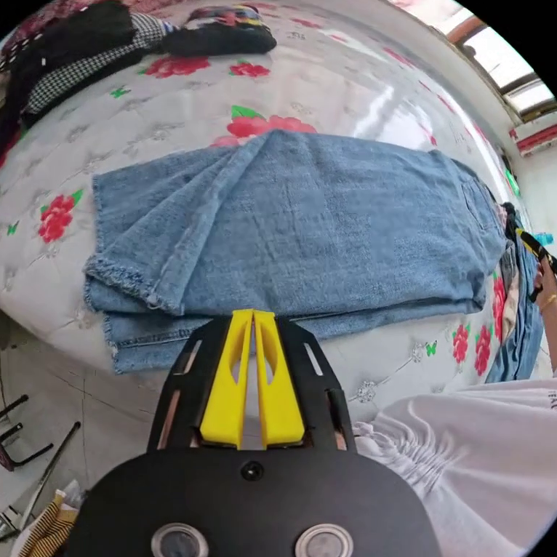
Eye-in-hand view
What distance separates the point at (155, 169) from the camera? It's about 24.6cm away.
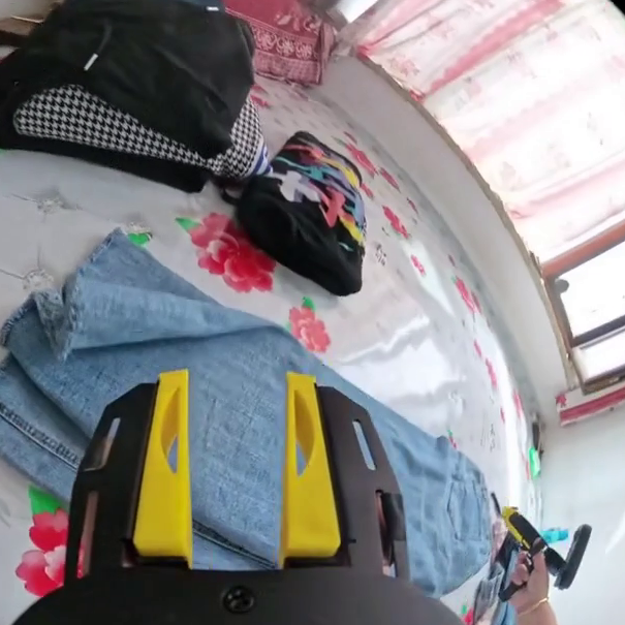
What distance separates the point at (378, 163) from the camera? It's about 149.9cm away.
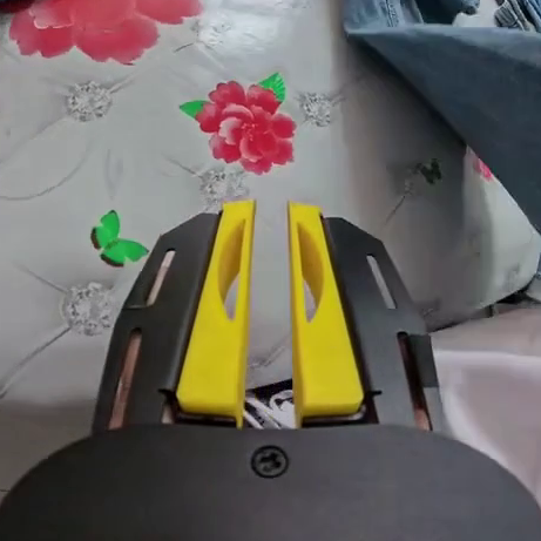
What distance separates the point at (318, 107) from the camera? It's about 28.9cm away.
